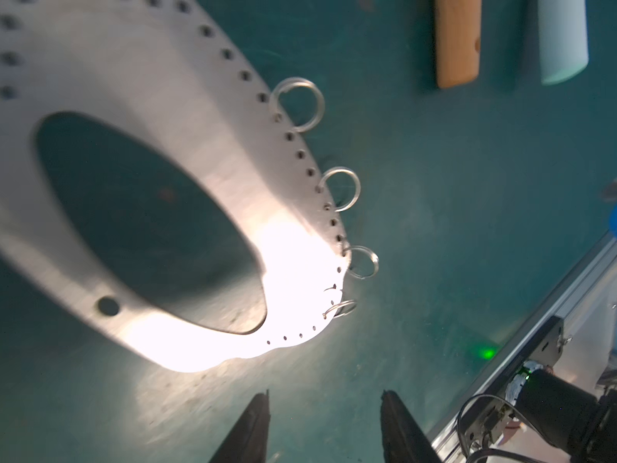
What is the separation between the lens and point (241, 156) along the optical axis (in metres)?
0.13

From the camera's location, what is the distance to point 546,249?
0.27 metres

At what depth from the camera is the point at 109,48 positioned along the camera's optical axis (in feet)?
0.34

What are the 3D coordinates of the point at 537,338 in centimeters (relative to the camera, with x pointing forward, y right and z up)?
(28.7, 27.8, -12.1)

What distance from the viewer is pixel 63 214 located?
4.09 inches

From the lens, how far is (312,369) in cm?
16.1

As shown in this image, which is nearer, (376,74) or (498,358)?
(376,74)

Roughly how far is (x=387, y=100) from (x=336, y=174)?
0.05 m

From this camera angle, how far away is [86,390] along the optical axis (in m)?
0.11

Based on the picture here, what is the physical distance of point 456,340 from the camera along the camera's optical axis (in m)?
0.23

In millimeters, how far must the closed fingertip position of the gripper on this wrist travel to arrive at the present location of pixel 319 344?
73

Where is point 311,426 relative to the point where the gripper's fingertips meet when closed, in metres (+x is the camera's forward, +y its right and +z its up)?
(0.079, -0.003, -0.066)

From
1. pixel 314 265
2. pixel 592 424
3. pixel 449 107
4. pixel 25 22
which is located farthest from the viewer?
pixel 592 424

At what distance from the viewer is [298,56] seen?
0.13m

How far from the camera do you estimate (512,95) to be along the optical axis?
20.5 cm

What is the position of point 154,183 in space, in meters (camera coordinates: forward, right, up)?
(0.114, -0.063, 0.018)

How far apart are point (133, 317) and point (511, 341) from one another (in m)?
0.36

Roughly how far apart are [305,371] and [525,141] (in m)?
0.26

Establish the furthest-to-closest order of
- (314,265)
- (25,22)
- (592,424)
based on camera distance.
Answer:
(592,424) → (314,265) → (25,22)

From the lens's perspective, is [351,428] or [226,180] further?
[351,428]

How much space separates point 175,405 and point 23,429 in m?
0.05

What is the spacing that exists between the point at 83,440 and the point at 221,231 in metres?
0.10

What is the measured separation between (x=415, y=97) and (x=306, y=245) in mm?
111

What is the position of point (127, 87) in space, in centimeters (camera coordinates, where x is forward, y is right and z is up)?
(10.7, -6.7, 5.0)

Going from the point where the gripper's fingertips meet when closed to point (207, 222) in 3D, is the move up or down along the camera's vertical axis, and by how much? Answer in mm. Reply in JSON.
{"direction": "up", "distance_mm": 62}

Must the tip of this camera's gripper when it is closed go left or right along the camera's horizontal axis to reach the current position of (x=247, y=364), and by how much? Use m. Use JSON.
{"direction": "left", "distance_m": 0.039}

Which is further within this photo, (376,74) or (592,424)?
(592,424)
